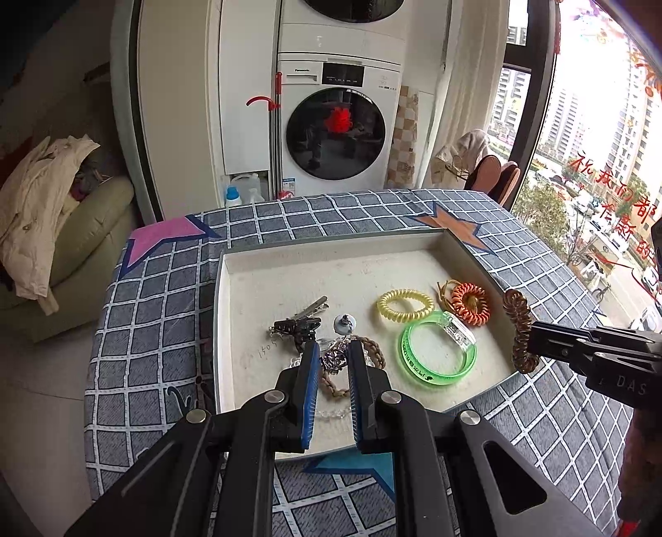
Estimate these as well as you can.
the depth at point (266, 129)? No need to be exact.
40 inches
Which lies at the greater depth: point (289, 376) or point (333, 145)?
Point (333, 145)
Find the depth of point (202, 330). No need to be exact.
9 inches
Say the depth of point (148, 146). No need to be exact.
26 inches
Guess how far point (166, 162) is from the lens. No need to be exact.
28 inches
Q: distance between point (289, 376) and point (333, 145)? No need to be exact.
49 inches
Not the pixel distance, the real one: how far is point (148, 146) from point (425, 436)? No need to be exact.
42 inches
